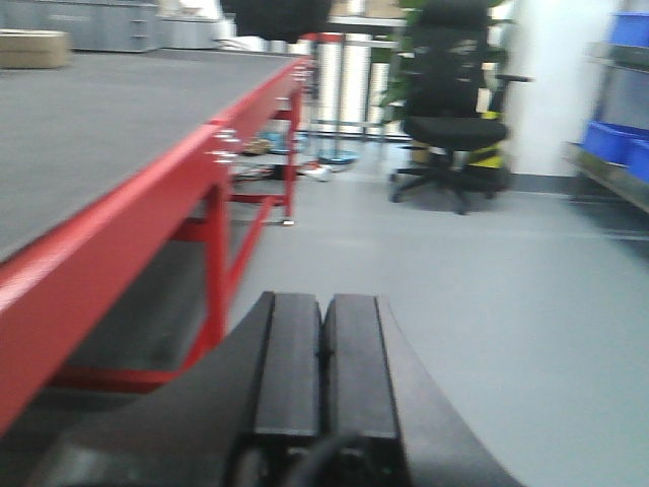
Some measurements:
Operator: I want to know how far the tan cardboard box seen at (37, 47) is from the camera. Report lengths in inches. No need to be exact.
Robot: About 61 inches from the camera.
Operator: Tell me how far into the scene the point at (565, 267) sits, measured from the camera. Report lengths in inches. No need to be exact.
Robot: I'd say 86 inches.
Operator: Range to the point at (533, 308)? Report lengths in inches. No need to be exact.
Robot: The camera is 73 inches from the point at (533, 308).
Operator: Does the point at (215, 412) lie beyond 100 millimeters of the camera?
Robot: Nope.
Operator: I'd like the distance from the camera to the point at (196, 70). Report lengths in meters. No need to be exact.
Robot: That's 1.56 meters.
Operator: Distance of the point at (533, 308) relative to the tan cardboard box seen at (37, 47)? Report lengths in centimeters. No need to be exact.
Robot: Best guess: 189 centimeters.
